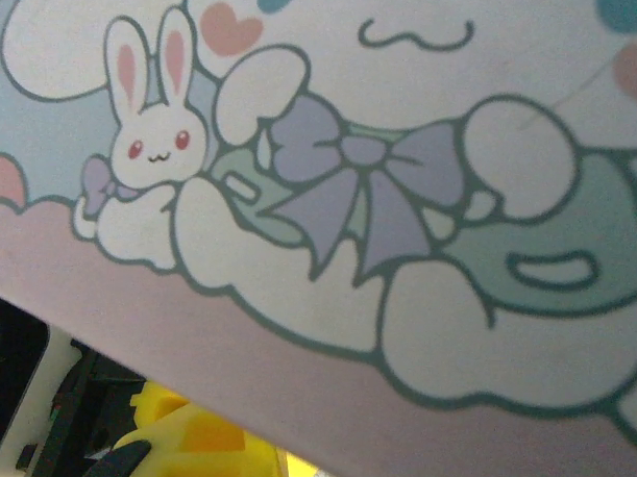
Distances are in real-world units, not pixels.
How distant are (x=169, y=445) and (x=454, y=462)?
0.042 metres

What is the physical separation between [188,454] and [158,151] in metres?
0.051

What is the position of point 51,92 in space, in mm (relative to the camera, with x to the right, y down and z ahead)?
(-55, -30, 84)

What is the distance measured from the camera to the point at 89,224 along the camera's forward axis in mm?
77

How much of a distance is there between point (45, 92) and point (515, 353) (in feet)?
0.322

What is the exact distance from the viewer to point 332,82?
0.063 m

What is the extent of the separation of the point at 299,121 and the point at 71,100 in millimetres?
51

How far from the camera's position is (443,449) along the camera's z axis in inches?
1.95

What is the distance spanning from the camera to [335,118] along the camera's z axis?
63mm

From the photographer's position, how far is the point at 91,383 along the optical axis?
0.127 m

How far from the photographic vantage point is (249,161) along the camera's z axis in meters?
0.067

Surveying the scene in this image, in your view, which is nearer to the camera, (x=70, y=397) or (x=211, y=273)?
(x=211, y=273)

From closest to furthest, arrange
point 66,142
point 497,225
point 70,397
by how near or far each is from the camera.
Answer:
point 497,225 → point 66,142 → point 70,397

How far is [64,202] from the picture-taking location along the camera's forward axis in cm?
8.0

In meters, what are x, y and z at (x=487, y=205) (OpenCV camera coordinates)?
(0.022, -0.004, 0.053)

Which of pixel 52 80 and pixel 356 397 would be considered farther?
pixel 52 80

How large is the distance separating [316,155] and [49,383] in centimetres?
12.8

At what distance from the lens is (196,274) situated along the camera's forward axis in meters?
0.067

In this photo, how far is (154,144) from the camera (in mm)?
76

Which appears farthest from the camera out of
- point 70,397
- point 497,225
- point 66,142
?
point 70,397

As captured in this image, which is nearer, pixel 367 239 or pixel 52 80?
pixel 367 239

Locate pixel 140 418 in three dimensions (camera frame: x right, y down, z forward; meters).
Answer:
(-0.052, 0.052, 0.117)

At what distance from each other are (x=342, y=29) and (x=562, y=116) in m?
0.035
